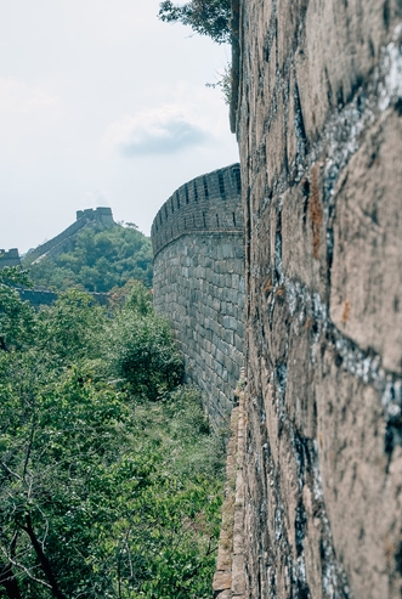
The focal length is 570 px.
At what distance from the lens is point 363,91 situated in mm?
435

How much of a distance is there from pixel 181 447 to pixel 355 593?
8.28 meters

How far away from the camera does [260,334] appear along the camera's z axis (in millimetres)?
1688

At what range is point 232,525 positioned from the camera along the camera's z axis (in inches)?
128

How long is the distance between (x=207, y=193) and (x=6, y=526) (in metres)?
4.96

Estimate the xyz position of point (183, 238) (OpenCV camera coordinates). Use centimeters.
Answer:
(-32, -115, 1057)

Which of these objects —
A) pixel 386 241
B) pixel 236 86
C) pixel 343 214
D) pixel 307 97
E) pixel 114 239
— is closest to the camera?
pixel 386 241

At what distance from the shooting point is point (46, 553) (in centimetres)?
560

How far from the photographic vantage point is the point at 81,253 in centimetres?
3935

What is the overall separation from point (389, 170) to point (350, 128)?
120 millimetres

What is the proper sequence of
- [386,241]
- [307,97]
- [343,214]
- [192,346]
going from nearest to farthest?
1. [386,241]
2. [343,214]
3. [307,97]
4. [192,346]

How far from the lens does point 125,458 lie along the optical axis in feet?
18.6

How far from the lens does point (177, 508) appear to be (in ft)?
17.0

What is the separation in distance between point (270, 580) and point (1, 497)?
15.1 ft

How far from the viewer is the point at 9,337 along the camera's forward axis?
10.2 m

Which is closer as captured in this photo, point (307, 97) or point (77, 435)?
point (307, 97)

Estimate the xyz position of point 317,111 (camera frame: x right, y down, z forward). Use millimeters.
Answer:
(133, -215, 627)

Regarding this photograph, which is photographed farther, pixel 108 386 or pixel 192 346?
pixel 192 346

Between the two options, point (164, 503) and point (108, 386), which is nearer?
point (164, 503)

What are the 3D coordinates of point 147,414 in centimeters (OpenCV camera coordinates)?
(-93, 200, 1020)

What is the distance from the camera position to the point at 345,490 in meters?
0.52

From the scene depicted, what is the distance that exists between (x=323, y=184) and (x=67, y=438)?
5724mm

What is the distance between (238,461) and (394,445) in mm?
3290
